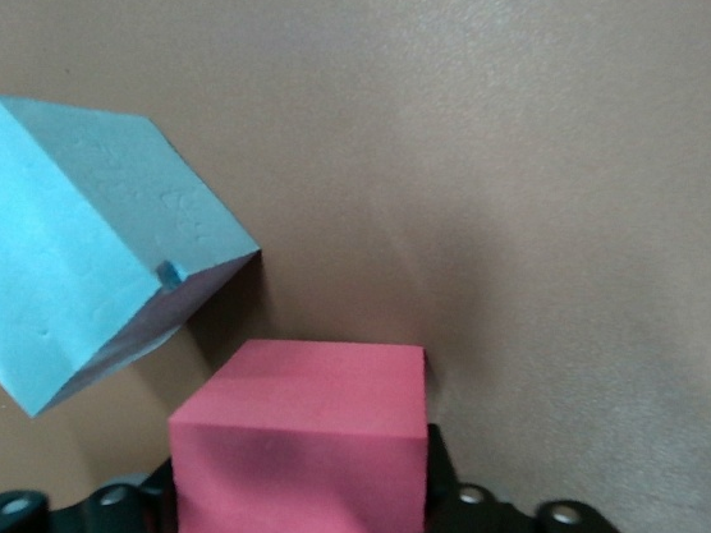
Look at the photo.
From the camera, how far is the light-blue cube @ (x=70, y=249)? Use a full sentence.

As far as I can tell, the light-blue cube @ (x=70, y=249) is 11.9 cm from the camera.

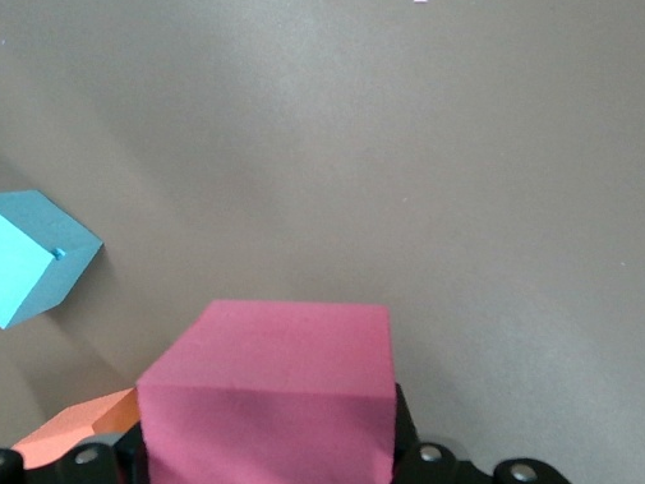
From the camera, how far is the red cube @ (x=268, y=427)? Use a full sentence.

As far as I can tell, the red cube @ (x=268, y=427) is 11.3 cm from the camera.

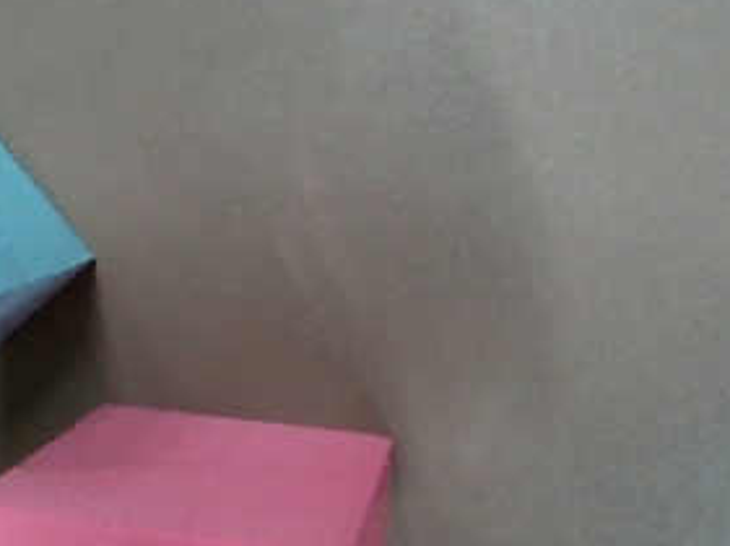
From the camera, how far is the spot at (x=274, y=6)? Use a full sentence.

As far as I can tell, the spot at (x=274, y=6) is 18.7 cm from the camera.

